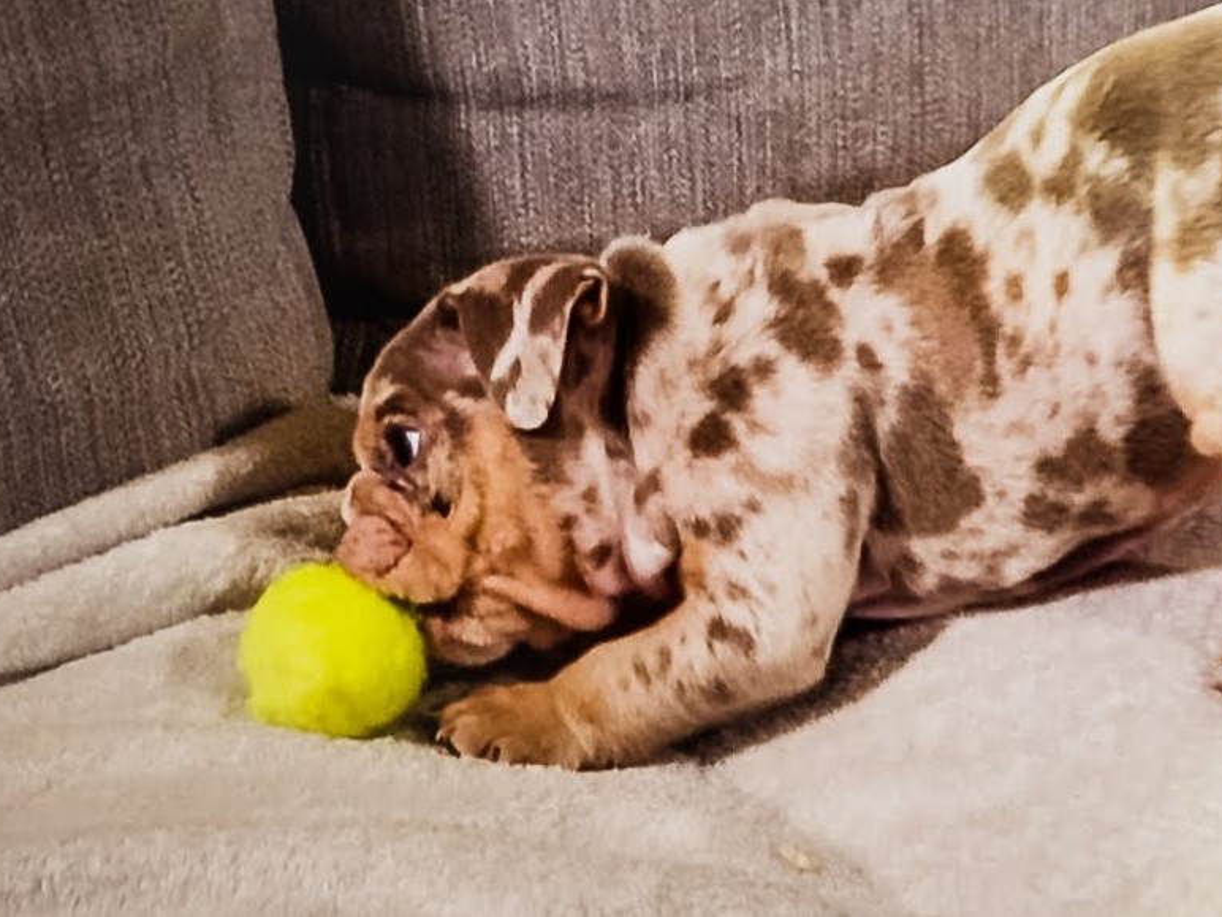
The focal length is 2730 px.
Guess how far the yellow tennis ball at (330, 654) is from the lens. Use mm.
946

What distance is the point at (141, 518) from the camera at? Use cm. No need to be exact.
97

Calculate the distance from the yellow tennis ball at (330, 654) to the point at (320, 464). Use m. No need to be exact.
0.10

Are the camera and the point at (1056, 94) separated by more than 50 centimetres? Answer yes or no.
yes

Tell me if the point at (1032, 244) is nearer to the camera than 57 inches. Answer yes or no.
yes

